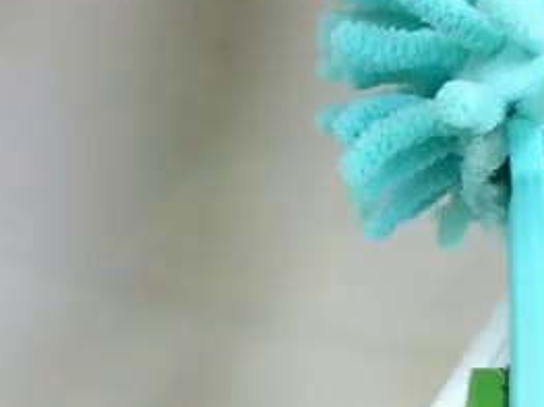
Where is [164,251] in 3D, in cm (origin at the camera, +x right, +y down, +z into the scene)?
(-5.9, 2.6, 40.7)

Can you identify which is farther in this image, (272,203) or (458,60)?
(272,203)

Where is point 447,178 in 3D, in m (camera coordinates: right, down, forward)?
(0.039, -0.006, 0.162)

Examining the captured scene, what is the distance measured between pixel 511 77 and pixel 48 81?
1.007 feet

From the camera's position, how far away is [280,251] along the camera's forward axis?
1.474 ft

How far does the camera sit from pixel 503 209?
15.8cm

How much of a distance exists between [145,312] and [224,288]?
2.07 inches

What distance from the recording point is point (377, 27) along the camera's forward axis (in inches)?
6.15

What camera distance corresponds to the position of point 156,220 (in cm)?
40.9

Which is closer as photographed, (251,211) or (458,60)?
(458,60)

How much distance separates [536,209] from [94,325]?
278 millimetres

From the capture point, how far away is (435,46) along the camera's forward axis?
15.3 centimetres

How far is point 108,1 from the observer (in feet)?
1.425

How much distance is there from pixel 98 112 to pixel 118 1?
0.258 feet

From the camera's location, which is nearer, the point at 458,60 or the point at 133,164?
the point at 458,60

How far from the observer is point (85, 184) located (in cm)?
39.2

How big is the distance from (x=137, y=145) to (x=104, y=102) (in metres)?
0.031

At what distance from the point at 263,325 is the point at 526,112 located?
30.0 centimetres

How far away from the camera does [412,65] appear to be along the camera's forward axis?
156mm

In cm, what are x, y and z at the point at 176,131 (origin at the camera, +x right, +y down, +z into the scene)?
(-5.5, -4.3, 43.4)

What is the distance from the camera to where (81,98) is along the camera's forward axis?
40.5cm
